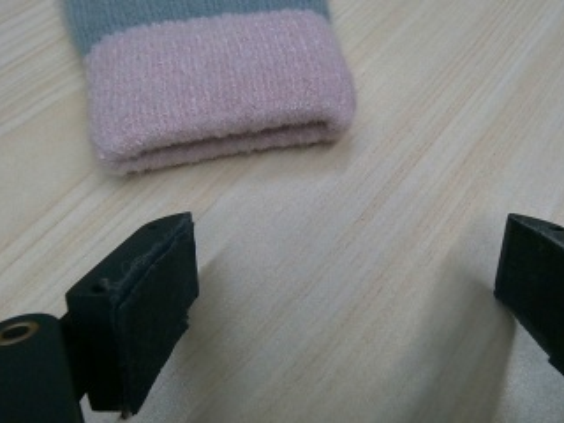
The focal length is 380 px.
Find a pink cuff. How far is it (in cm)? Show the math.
Location: (226, 83)
Edges: (90, 106), (346, 65)
Span in the image = √((346 − 90)² + (106 − 65)²) = 259 px
Real span ≈ 7.8 cm
Depth = focal length × real span ÷ span in the image = 380 × 7.8 ÷ 259 = 11.4 cm
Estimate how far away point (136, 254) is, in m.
0.070
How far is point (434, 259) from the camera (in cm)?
10.8
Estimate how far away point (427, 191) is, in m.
0.118
